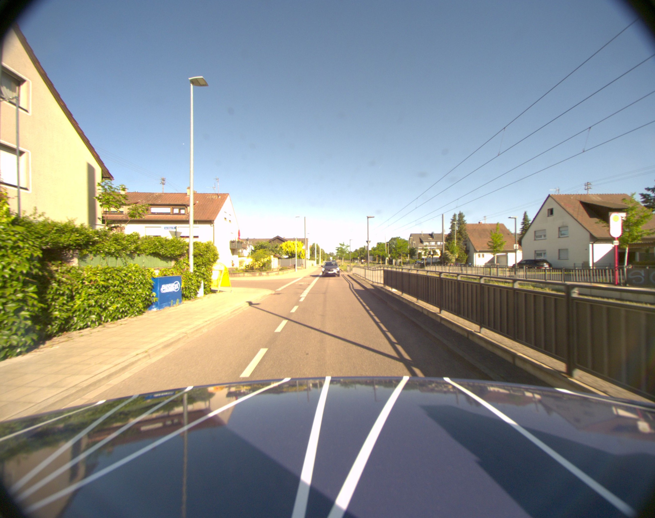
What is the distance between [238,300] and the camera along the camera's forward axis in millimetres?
9614

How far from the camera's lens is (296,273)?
3049 cm

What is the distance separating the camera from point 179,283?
807 cm

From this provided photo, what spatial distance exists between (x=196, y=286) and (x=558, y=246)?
1535 inches

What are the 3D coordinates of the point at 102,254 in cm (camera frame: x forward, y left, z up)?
(560, 551, 17)

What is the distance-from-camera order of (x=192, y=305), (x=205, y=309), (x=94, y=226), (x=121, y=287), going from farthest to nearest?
(x=94, y=226), (x=192, y=305), (x=205, y=309), (x=121, y=287)

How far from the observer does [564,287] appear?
430 inches

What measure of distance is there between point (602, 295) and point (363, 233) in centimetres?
3945

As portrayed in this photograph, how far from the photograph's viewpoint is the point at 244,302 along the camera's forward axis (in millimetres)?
9166

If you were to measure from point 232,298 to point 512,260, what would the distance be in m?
49.5

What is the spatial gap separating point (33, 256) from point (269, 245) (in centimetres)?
4927

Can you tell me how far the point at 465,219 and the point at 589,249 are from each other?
2275 cm

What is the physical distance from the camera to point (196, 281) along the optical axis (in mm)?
9343

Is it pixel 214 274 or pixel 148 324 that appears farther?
pixel 214 274

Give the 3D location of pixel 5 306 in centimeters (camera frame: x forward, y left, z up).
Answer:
(343, 482, -67)

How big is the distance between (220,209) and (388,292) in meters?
26.7

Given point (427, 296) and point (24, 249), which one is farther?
point (427, 296)

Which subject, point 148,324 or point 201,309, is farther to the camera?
point 201,309

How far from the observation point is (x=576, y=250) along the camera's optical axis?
86.8 ft

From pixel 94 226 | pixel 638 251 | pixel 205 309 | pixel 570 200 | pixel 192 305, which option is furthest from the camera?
pixel 570 200

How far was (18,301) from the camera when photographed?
3.58 m

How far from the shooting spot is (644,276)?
10.2 meters

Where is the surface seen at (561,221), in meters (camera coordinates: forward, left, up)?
(28.07, -28.44, 4.83)
